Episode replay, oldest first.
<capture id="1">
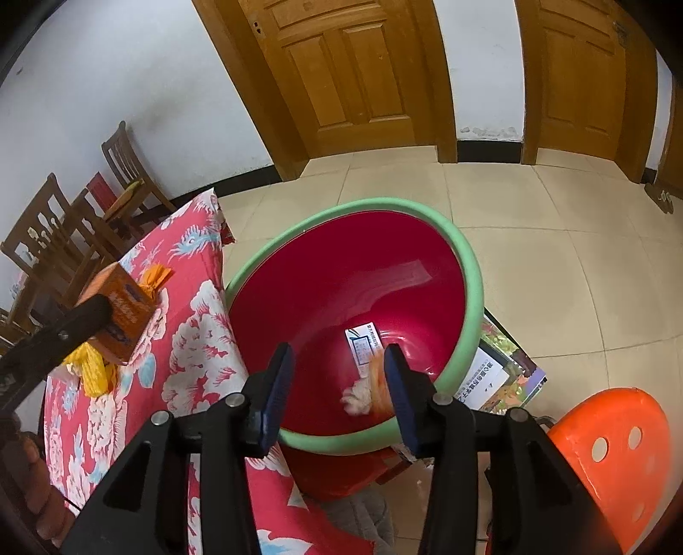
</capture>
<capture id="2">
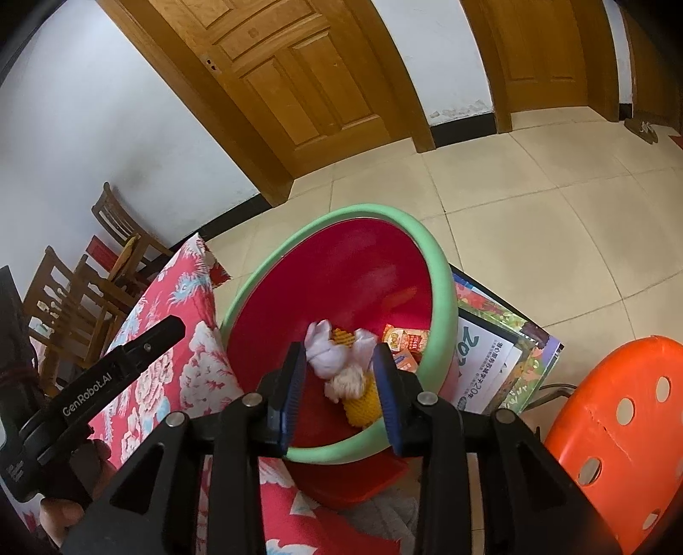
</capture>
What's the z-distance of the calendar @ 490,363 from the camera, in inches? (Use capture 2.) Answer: 13.1 inches.
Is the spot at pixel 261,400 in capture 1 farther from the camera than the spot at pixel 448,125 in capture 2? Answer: Nope.
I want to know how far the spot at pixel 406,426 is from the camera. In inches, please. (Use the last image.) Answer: 2.7 inches.
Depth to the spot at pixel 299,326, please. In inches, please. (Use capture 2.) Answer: 14.3 inches.
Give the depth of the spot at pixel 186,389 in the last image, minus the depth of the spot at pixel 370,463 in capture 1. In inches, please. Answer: -1.5 inches.
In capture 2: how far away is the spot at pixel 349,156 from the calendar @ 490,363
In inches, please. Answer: 55.2 inches.
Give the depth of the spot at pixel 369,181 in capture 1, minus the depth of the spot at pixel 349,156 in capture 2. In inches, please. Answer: -8.5 inches.
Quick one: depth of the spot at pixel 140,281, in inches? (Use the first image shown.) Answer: 11.6 inches.
